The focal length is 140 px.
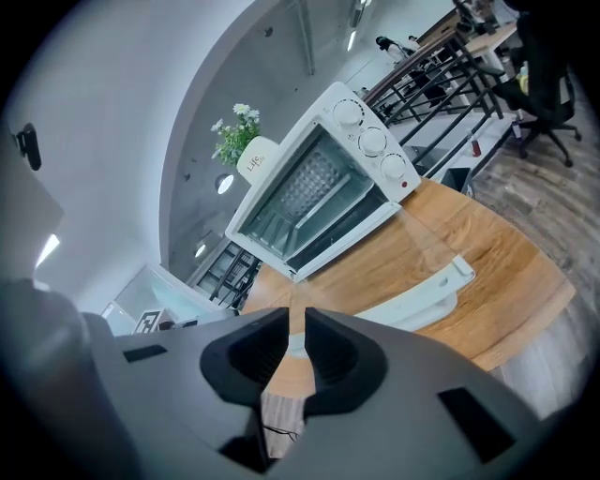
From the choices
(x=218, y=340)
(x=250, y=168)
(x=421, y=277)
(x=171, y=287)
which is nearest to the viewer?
(x=218, y=340)

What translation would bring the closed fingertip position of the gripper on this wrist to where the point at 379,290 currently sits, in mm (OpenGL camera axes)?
(149, -39, -112)

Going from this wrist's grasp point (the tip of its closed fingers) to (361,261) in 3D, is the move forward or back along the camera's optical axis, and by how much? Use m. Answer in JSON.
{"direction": "forward", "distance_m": 0.197}

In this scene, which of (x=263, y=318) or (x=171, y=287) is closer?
(x=263, y=318)

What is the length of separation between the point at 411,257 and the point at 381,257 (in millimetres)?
64

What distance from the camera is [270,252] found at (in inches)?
15.49

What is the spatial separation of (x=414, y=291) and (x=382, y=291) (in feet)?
0.275

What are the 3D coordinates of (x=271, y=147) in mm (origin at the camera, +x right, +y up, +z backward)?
(-63, 216, -303)

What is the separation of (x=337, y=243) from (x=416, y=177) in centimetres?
24.2

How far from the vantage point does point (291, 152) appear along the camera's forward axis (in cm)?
23.6

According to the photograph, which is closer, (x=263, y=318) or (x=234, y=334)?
(x=234, y=334)

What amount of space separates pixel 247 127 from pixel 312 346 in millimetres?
418

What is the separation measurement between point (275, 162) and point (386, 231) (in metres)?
0.272

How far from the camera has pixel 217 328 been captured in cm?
6.3

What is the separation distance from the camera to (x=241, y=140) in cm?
29.5

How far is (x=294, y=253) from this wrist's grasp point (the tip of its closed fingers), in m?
0.328

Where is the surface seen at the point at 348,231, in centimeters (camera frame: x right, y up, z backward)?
(13.2, 1.7, -35.8)

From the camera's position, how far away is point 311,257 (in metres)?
0.427

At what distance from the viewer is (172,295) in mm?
2163

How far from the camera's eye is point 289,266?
0.417m

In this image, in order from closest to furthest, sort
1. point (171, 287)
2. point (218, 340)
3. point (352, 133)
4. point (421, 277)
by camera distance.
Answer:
point (218, 340) → point (421, 277) → point (352, 133) → point (171, 287)

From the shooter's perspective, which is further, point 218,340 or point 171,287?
point 171,287

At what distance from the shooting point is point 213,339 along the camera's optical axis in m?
0.052

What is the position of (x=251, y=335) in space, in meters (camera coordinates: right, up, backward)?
(-0.024, -0.051, -0.063)

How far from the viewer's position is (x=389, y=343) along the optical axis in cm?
5.1

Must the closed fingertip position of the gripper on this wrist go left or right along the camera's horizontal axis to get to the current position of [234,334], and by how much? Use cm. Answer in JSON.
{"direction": "left", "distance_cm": 2.5}

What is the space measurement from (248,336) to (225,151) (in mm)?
399
